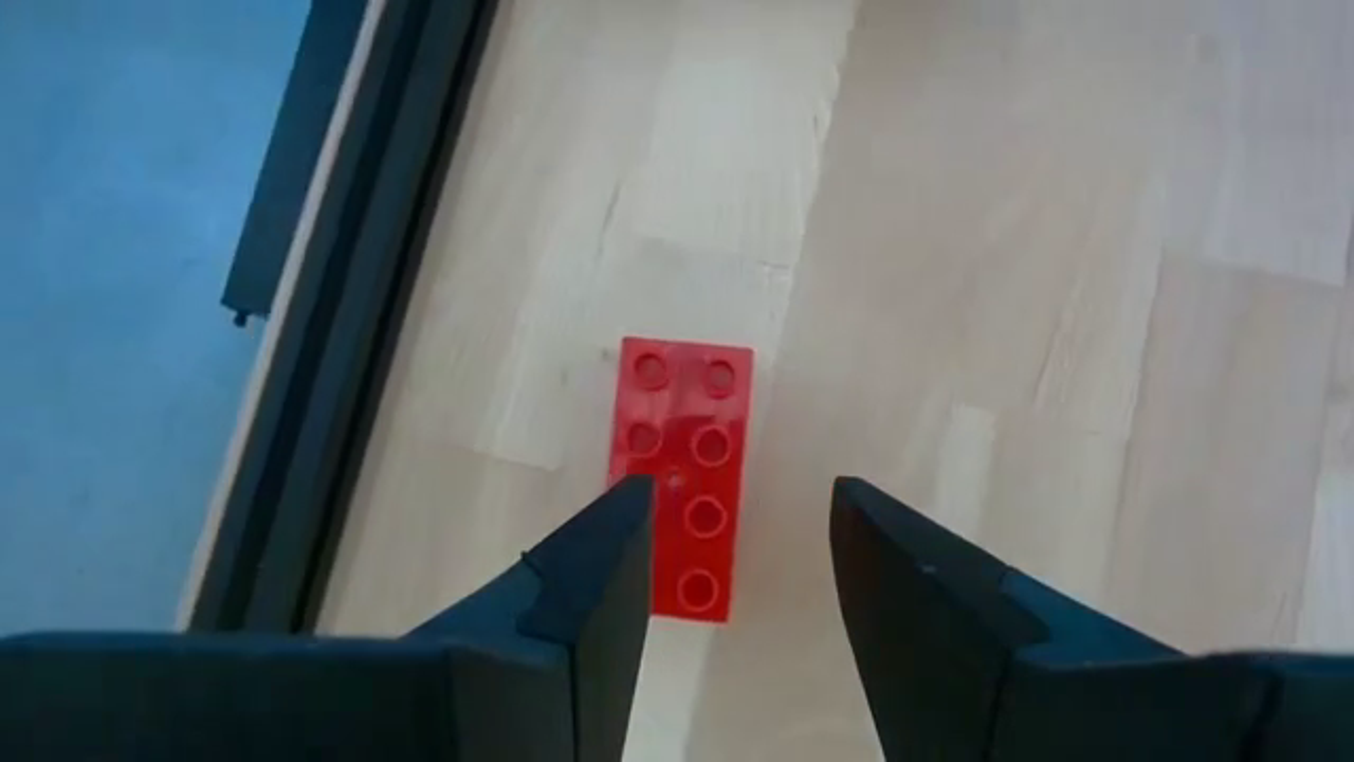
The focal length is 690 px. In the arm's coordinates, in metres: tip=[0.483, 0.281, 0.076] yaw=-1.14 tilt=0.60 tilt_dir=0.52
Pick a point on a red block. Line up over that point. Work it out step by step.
Red block: at (686, 477)
Spot straight below the gripper: (742, 524)
Offset right in the image ≈ -0.013 m
Offset up in the image ≈ 0.010 m
Image right, in the arm's axes = (cos(yaw), sin(yaw)) = (cos(-1.14), sin(-1.14)) = (0.418, -0.909)
Image up, in the arm's axes = (-sin(yaw), cos(yaw)) = (0.909, 0.418)
Move = offset right · image right + offset up · image up = -0.013 · (0.418, -0.909) + 0.010 · (0.909, 0.418) = (0.004, 0.016) m
New position = tip + move = (0.483, 0.281) + (0.004, 0.016) = (0.487, 0.297) m
Distance to move = √(0.004² + 0.016²) = 0.016 m
Lined up before moving (within 0.02 m)? 0.016 < 0.02, so yes
